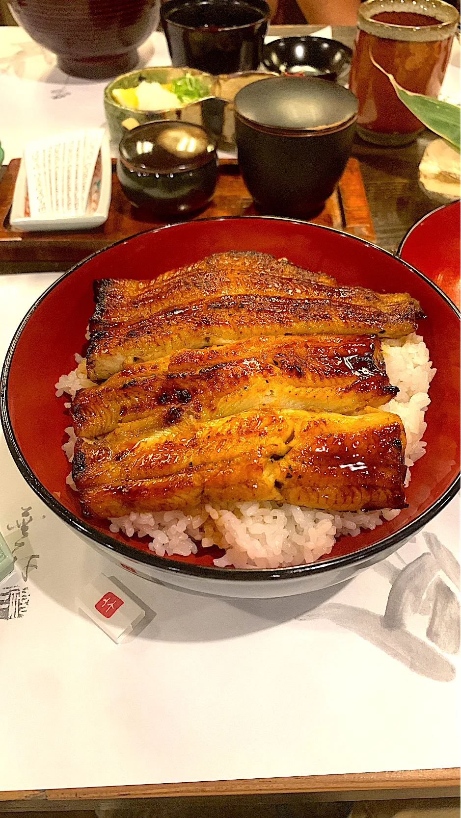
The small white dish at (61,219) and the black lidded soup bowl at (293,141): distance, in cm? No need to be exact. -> About 14 centimetres.
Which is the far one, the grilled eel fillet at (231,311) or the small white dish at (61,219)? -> The small white dish.
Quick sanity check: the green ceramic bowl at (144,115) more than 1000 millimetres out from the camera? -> No.
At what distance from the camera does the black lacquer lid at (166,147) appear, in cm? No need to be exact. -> About 45 centimetres.
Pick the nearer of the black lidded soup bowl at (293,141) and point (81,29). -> The black lidded soup bowl at (293,141).
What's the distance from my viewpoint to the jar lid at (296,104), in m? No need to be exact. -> About 0.43 metres.
